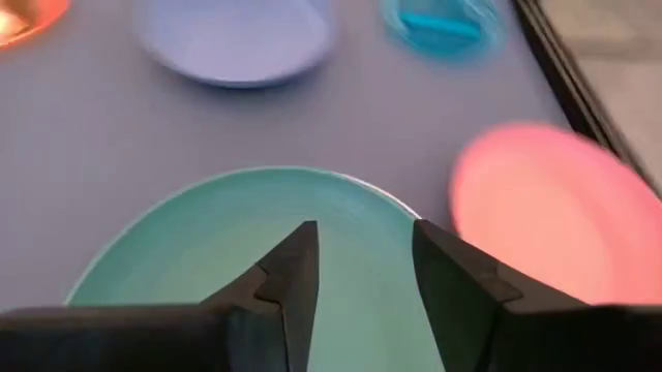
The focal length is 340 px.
### Depth-wise, the green plate at pixel column 207, row 259 or the spot at pixel column 424, row 99: which comes first?
Options: the green plate at pixel column 207, row 259 | the spot at pixel column 424, row 99
the green plate at pixel column 207, row 259

### Depth-wise, the spot at pixel column 55, row 127 or the spot at pixel column 429, row 354: which comes first?
Options: the spot at pixel column 429, row 354 | the spot at pixel column 55, row 127
the spot at pixel column 429, row 354

### Depth-wise, the spot at pixel column 505, row 217 or the spot at pixel column 512, row 34: which comes first?
Options: the spot at pixel column 505, row 217 | the spot at pixel column 512, row 34
the spot at pixel column 505, row 217

### Depth-wise, the spot at pixel column 39, row 188 or the spot at pixel column 386, row 116: which comes first?
Options: the spot at pixel column 39, row 188 | the spot at pixel column 386, row 116
the spot at pixel column 39, row 188

### Distance between the green plate at pixel column 207, row 259 and the spot at pixel column 386, row 116 please
Options: 22.3 cm | 13.0 cm
22.3 cm

